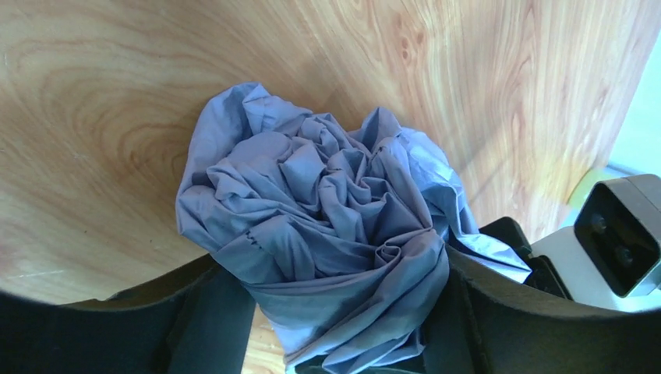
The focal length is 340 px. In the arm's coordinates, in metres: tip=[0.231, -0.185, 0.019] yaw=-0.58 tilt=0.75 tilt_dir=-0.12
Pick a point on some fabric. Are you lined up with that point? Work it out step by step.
Fabric: at (322, 208)
Spot straight below the gripper: (304, 207)
Gap right in the picture ≈ -0.026 m, after correcting for the viewing angle (in raw pixels, the point is right of the landing spot)
Gap up in the picture ≈ 0.040 m
Picture right, in the arm's axes = (cos(yaw), sin(yaw)) = (cos(-0.58), sin(-0.58)) = (0.836, -0.548)
Picture up, in the arm's axes = (-sin(yaw), cos(yaw)) = (0.548, 0.836)
Move = gap right × picture right + gap up × picture up = -0.026 × (0.836, -0.548) + 0.040 × (0.548, 0.836) = (0.000, 0.048) m
Goal = tip + move = (0.231, -0.185) + (0.000, 0.048) = (0.231, -0.137) m
Length of the move = √(0.000² + 0.048²) = 0.048 m
Lined up (within 0.02 m)? 0.048 ≥ 0.02, so no
